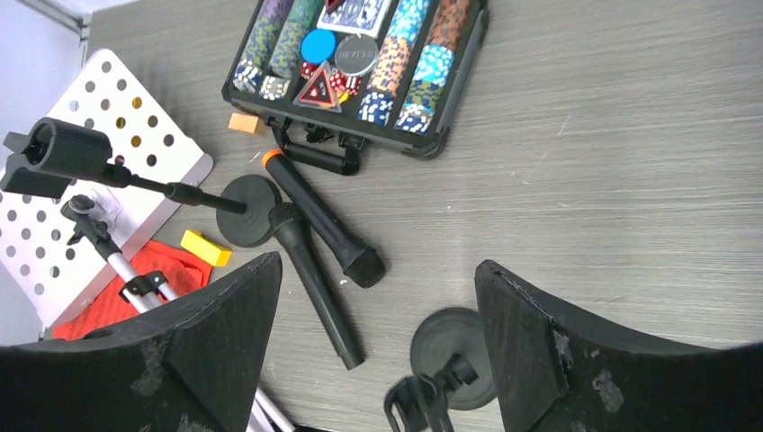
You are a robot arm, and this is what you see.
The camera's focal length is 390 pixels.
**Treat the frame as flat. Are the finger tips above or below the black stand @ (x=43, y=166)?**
below

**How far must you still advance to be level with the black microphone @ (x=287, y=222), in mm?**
236 mm

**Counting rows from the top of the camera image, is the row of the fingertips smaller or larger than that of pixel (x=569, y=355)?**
smaller

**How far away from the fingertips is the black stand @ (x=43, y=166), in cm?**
30.1 cm

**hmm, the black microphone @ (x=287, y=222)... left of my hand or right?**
left

